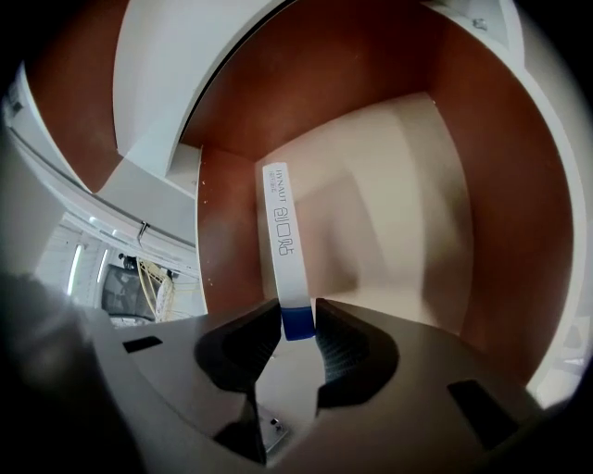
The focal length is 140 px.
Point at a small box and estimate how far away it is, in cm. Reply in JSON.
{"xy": [284, 243], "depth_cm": 9.8}
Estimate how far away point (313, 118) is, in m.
0.140
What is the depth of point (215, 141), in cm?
15.7
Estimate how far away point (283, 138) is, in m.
0.173
